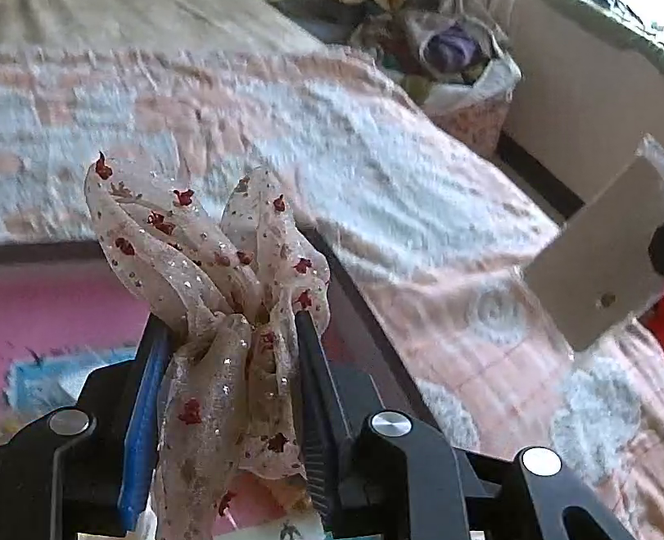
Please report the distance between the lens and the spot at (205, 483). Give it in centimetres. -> 9.8 cm.
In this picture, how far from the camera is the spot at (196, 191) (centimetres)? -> 42.0 cm.
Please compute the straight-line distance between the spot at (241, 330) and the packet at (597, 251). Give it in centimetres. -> 11.3 cm.
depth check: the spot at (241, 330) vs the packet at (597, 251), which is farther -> The packet at (597, 251).
